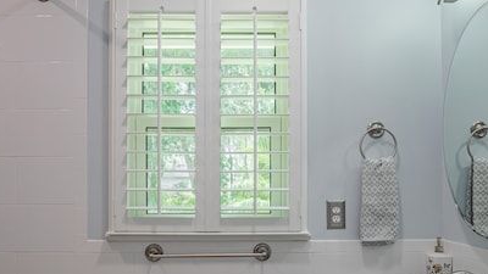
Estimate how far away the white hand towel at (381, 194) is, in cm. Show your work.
Opposite edges: (379, 158), (379, 244)
Real span ~ 34.1 cm
Apparent span = 244 - 158 = 86 px
Focal length ~ 380 px
Depth = focal length * real span / apparent span = 380 * 34.1 / 86 = 150.7 cm
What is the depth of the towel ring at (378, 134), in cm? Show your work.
Opposite edges: (358, 143), (398, 143)
Real span ~ 16.1 cm
Apparent span = 398 - 358 = 40 px
Depth = focal length * real span / apparent span = 380 * 16.1 / 40 = 153.0 cm
